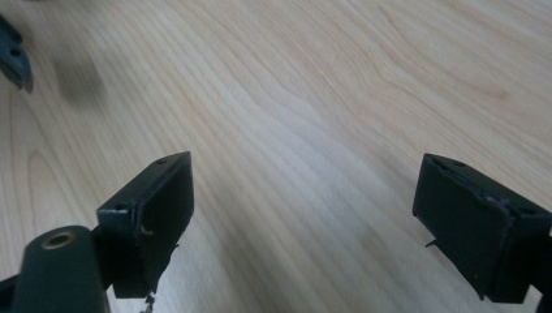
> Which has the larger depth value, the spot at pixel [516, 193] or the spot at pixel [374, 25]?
spot at pixel [374, 25]
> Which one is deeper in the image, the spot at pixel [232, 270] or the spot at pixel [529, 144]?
spot at pixel [529, 144]
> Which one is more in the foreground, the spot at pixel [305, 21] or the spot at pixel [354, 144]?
spot at pixel [354, 144]
